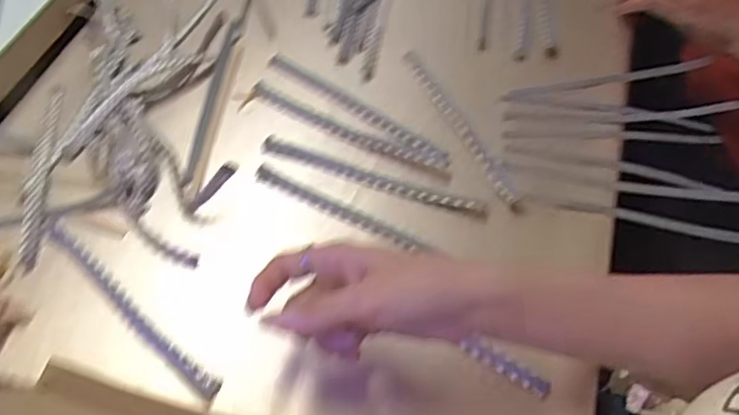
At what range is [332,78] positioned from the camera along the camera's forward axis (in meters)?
0.565

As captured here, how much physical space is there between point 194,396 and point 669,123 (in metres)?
0.457

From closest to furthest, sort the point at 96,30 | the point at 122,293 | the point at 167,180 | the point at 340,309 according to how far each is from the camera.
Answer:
the point at 340,309
the point at 122,293
the point at 167,180
the point at 96,30

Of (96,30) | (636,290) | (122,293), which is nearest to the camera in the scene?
(636,290)

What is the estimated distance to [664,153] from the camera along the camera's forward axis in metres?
0.550

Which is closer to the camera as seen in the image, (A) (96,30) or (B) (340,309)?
(B) (340,309)

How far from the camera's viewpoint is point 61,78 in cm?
52.4

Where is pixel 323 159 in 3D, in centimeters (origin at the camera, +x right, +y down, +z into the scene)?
(-4.1, -4.1, 51.3)

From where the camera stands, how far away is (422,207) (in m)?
0.495

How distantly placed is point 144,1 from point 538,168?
43.5cm

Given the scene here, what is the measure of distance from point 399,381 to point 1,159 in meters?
0.376

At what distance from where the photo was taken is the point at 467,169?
20.31 inches

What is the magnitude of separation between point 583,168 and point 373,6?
10.14 inches

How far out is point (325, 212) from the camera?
48.7cm

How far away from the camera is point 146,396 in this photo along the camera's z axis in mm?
394

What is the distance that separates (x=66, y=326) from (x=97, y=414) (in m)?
0.085

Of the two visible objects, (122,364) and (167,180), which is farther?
(167,180)

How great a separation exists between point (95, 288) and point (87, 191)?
9.2cm

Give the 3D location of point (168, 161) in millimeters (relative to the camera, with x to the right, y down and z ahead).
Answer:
(-173, -40, 501)

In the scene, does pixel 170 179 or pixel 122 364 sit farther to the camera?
pixel 170 179

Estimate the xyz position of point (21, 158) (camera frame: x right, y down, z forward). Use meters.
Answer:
(-0.301, -0.042, 0.486)

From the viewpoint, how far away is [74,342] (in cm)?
41.1

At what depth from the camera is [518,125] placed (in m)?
0.547
